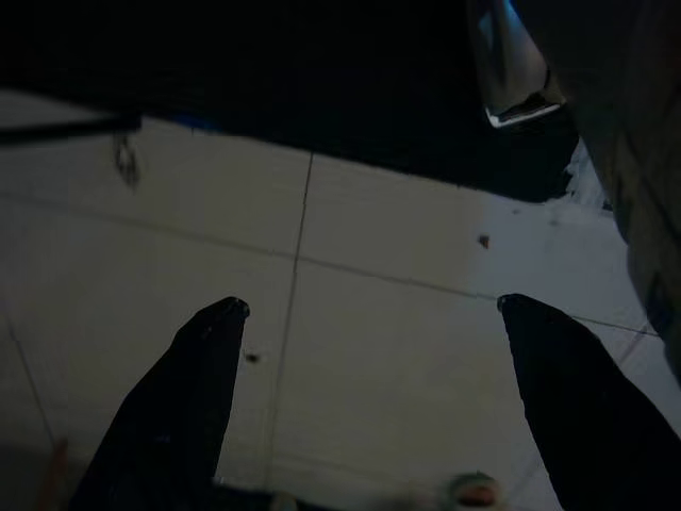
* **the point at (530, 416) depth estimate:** 9.3 cm
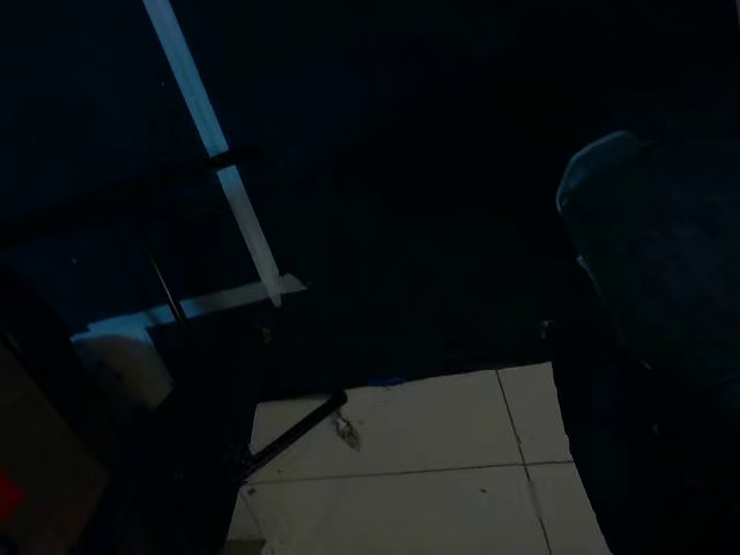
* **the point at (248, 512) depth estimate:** 100.6 cm
